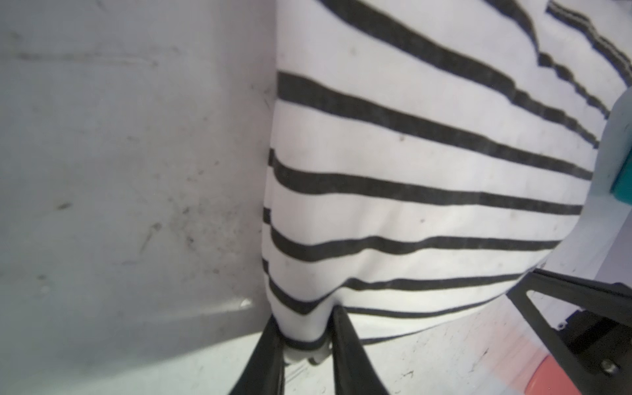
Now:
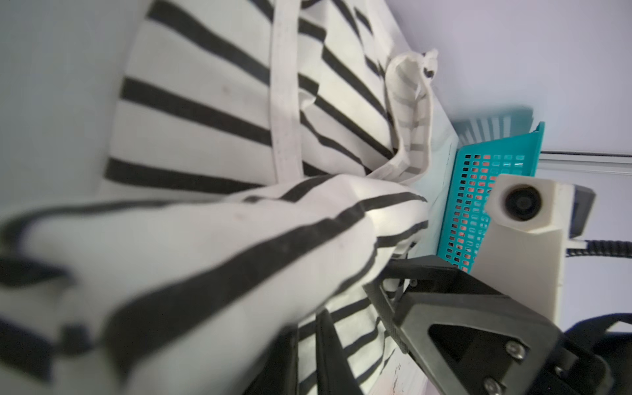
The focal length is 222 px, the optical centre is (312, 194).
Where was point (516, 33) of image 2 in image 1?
out of view
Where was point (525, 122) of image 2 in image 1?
out of view
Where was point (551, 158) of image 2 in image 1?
out of view
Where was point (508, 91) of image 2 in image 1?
out of view
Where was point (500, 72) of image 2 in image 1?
out of view
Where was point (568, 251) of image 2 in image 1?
out of view
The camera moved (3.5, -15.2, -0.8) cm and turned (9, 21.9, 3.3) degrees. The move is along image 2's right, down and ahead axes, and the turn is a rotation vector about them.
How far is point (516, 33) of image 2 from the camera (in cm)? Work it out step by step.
In image 1: out of view, so can't triangulate
Estimated depth ≈ 18.0 cm
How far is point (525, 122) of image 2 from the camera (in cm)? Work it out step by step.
In image 1: out of view, so can't triangulate
Estimated depth ≈ 35.9 cm
